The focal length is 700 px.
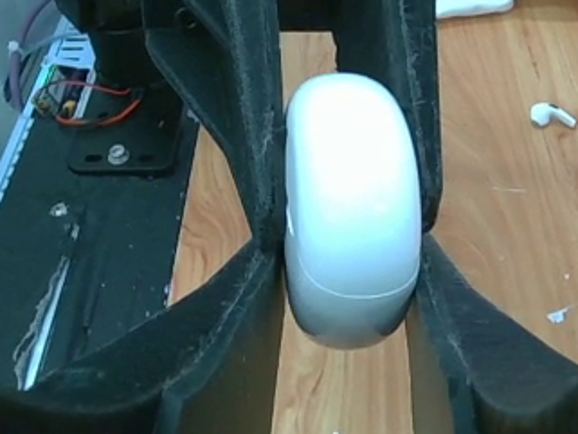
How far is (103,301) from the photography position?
0.426 metres

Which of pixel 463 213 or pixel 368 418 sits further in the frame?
pixel 463 213

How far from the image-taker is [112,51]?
48.3 centimetres

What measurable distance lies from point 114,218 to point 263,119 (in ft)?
1.153

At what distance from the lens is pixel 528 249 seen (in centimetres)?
42.2

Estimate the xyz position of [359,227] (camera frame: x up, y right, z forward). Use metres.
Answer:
(-0.002, 0.011, 0.109)

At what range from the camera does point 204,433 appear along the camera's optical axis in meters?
0.076

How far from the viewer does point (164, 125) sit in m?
0.498

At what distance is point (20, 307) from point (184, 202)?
0.112 meters

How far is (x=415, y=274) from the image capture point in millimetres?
114

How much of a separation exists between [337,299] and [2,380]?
1.103 ft

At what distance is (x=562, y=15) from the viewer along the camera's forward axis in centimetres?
55.0

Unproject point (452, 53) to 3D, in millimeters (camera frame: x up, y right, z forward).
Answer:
(128, 128, 531)

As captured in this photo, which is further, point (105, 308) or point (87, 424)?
point (105, 308)

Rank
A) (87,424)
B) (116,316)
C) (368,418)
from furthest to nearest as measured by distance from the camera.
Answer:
(116,316), (368,418), (87,424)

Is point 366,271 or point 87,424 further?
point 366,271

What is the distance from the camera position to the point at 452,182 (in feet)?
1.499

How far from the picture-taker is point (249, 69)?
0.124 meters

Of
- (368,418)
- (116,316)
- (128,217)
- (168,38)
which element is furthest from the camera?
(128,217)

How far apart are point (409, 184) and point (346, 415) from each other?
0.285 m

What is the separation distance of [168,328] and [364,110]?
4.6 centimetres

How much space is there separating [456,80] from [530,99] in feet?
0.187

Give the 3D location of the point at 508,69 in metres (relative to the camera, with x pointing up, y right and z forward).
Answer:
(0.113, 0.169, 0.517)
